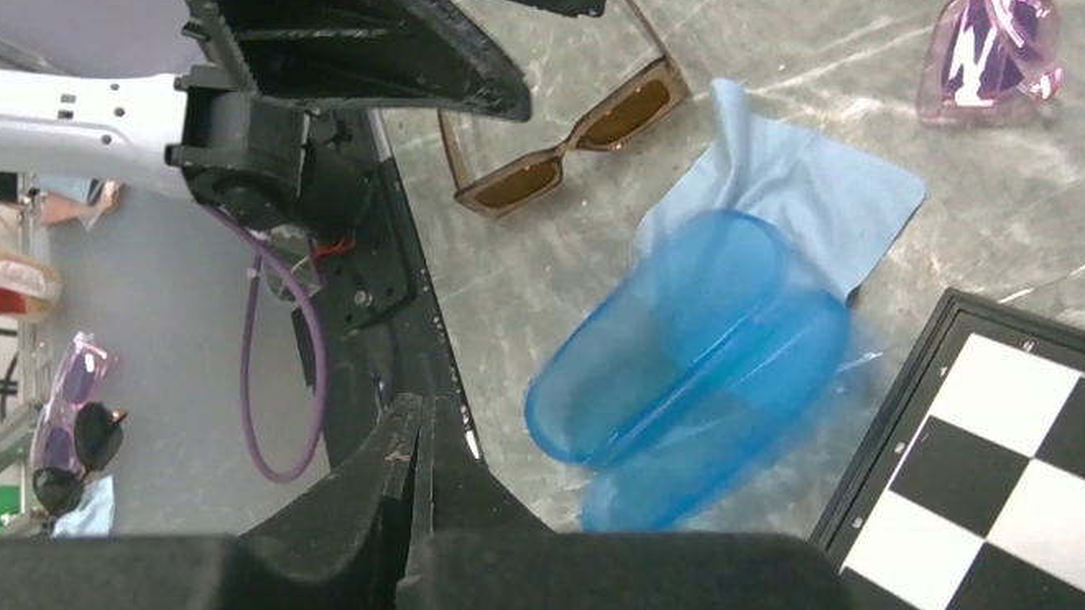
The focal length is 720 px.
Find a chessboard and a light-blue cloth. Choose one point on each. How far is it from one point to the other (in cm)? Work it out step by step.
Chessboard: at (975, 530), depth: about 26.9 cm
Light-blue cloth: at (781, 173), depth: about 35.9 cm
Difference across the image: about 15.7 cm
Depth difference = 35.9 - 26.9 = 9.0 cm
Total distance = sqrt(difference across the image^2 + depth difference^2) = sqrt(15.7^2 + 9.0^2) = 18.1 cm
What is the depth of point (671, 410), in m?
0.36
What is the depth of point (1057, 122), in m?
0.30
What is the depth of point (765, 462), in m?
0.34
